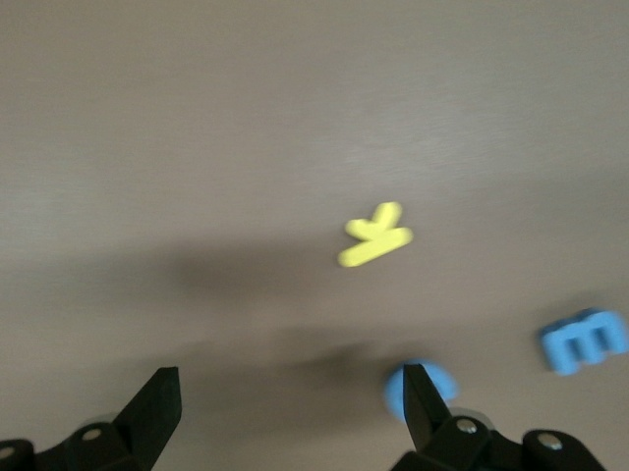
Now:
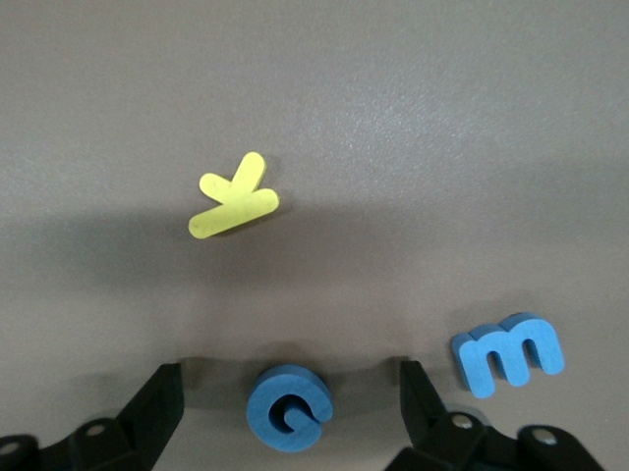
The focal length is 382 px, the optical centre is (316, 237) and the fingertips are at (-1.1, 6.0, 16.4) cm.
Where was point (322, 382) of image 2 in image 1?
[443, 368]
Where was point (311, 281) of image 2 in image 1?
[432, 293]
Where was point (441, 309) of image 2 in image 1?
[528, 308]
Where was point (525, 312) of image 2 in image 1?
[595, 307]
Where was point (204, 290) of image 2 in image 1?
[349, 305]
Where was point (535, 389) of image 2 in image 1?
[608, 365]
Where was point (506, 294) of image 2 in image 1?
[578, 294]
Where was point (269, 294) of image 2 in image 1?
[400, 305]
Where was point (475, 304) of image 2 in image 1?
[554, 303]
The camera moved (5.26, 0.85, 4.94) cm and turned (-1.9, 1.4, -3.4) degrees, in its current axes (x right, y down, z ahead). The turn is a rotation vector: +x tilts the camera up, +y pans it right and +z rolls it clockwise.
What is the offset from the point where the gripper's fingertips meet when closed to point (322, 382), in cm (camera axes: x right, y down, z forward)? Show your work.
In image 1: (443, 368)
Lens distortion: small
Corrected for the turn = (443, 368) rotated by (1.9, -1.4, 3.4) degrees = (424, 360)
Shift in x = 424 - 322 = 102 px
Pixels from centre = 424 - 316 = 108 px
Depth = (focal length · move right - pixels from centre · move ahead) / shift = (382 · 5.26 - 108 · 4.94) / 102 = (2009.32 - 533.52) / 102 = 1475.8 / 102 = 14.5 cm
Right of the camera = (x - centre x) · depth / focal length = (322 - 316) · 14.5 / 382 = 0.2 cm
Down from the camera = (y - centre y) · depth / focal length = (382 - 237) · 14.5 / 382 = 5.5 cm
Offset = (right, down, depth) - fingertips = (0.2, 5.5, 14.5) - (-1.1, 6.0, 16.4) = (1.3, -0.5, -1.9) cm
Would the fingertips close on that exact spot? yes
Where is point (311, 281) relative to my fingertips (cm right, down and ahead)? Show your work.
In image 1: (432, 293)
Lens distortion: small
Corrected for the turn = (432, 293) rotated by (1.9, -1.4, 3.4) degrees = (418, 286)
Shift in x = 418 - 311 = 107 px
Pixels from centre = 418 - 316 = 102 px
Depth = (focal length · move right - pixels from centre · move ahead) / shift = (382 · 5.26 - 102 · 4.94) / 107 = (2009.32 - 503.88) / 107 = 1505.44 / 107 = 14.1 cm
Right of the camera = (x - centre x) · depth / focal length = (311 - 316) · 14.1 / 382 = -0.2 cm
Down from the camera = (y - centre y) · depth / focal length = (281 - 237) · 14.1 / 382 = 1.6 cm
Offset = (right, down, depth) - fingertips = (-0.2, 1.6, 14.1) - (-1.1, 6.0, 16.4) = (0.9, -4.4, -2.3) cm
Would the fingertips close on that exact spot? no
